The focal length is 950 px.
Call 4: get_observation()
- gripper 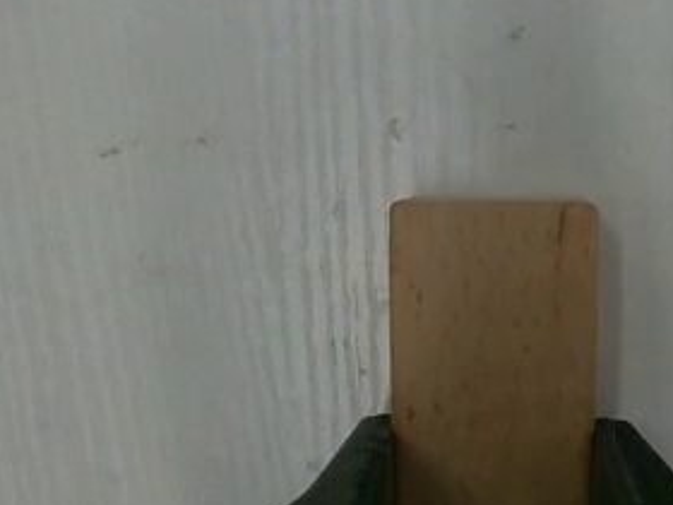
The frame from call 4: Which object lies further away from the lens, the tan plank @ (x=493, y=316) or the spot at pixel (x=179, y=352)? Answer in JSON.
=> {"estimate": "spot at pixel (x=179, y=352)"}
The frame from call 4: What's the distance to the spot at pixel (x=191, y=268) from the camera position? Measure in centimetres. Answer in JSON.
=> {"estimate_cm": 15.9}
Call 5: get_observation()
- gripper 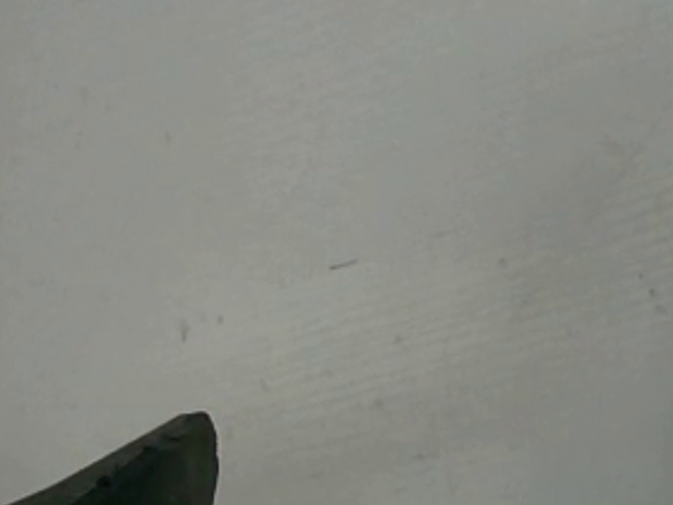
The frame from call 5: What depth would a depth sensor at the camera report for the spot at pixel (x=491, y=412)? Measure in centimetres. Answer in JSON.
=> {"estimate_cm": 26.0}
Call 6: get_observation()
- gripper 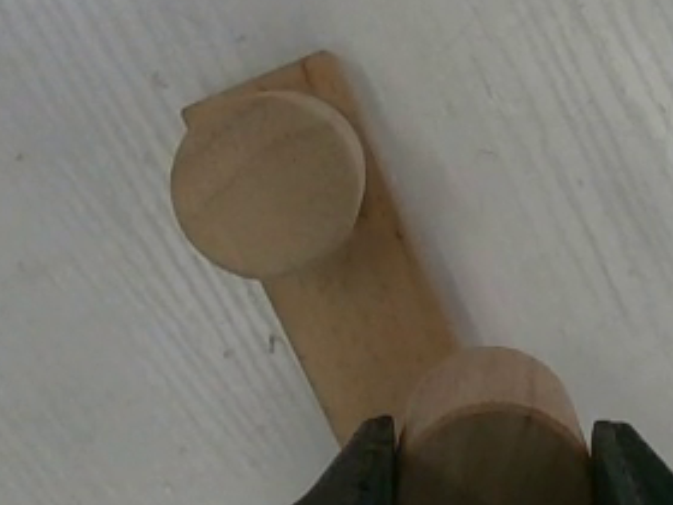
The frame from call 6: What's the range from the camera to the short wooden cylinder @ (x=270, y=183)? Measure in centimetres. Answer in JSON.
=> {"estimate_cm": 15.1}
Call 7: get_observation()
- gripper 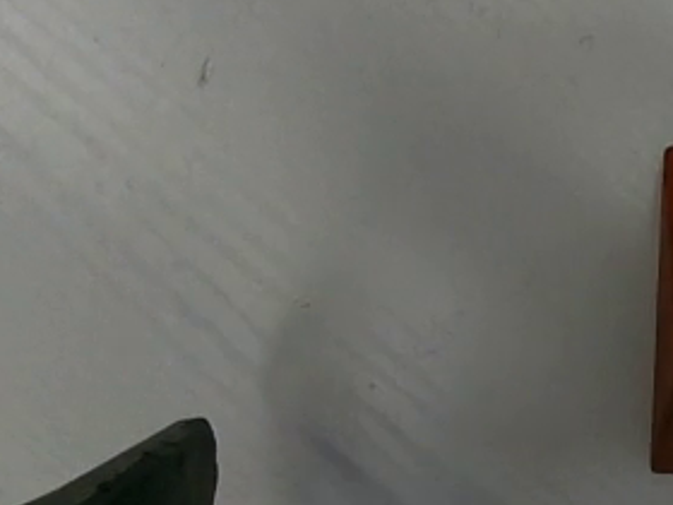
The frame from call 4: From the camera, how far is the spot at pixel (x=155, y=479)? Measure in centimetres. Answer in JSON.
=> {"estimate_cm": 16.4}
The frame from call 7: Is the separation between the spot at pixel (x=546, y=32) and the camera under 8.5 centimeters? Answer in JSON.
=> {"estimate": false}
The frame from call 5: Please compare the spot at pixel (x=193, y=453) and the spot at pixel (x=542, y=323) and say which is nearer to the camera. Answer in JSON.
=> {"estimate": "spot at pixel (x=193, y=453)"}
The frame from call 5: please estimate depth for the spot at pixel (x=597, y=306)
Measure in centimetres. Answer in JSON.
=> {"estimate_cm": 24.7}
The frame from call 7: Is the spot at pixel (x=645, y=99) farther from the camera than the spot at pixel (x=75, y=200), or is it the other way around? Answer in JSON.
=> {"estimate": "spot at pixel (x=75, y=200)"}
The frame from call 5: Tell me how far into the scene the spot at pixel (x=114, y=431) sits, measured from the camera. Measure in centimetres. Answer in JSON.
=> {"estimate_cm": 33.0}
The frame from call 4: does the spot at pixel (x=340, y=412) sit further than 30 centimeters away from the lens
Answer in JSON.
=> {"estimate": false}
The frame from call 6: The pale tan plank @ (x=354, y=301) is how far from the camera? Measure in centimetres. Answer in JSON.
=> {"estimate_cm": 18.2}
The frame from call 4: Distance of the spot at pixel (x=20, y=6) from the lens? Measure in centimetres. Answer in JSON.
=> {"estimate_cm": 16.2}
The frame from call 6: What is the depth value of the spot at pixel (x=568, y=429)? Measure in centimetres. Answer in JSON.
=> {"estimate_cm": 12.9}
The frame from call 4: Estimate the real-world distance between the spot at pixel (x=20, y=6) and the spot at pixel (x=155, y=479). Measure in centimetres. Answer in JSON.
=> {"estimate_cm": 7.9}
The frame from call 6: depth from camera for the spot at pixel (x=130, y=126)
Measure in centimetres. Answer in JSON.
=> {"estimate_cm": 19.5}
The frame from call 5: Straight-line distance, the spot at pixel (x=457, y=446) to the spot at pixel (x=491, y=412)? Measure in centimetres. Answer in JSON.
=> {"estimate_cm": 1.4}
